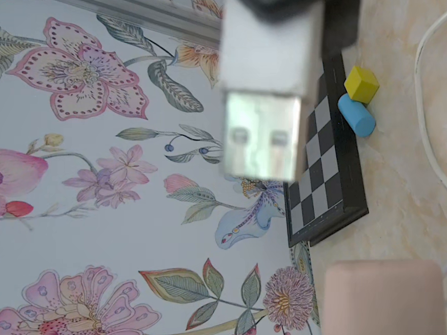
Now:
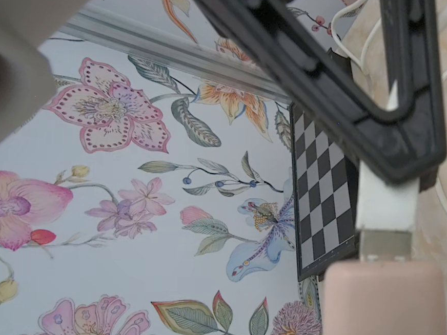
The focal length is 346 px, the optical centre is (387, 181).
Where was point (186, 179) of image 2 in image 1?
[168, 146]
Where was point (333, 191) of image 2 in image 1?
[321, 155]
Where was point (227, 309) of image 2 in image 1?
[218, 276]
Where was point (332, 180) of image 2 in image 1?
[319, 144]
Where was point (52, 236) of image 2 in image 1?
[29, 207]
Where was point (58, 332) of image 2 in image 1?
[43, 303]
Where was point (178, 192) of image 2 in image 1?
[160, 160]
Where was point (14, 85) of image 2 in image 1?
moved
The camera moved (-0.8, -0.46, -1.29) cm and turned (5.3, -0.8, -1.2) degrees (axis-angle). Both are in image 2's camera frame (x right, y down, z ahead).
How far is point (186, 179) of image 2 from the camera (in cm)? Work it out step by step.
Same point in image 1: (168, 146)
Lens distortion: small
With the camera's turn undone = (168, 146) rotated by (-5.3, 0.8, 1.2) degrees = (176, 174)
Disparity in x = 176 − 186 = -10 px
Pixels from centre = 176 − 387 = -211 px
Depth = (focal length × move right − pixels from centre × move ahead) / disparity = (346 × (-0.8) − (-211) × (-1.29)) / (-10) = (-276.8 − 272.19) / (-10) = -548.99 / (-10) = 54.9 cm
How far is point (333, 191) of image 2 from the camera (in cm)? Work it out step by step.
Same point in image 1: (321, 155)
Lens distortion: small
With the camera's turn undone = (321, 155) rotated by (-5.3, 0.8, 1.2) degrees = (326, 186)
Disparity in x = 326 − 333 = -7 px, too small to triangulate
Estimated depth ≈ 48.8 cm
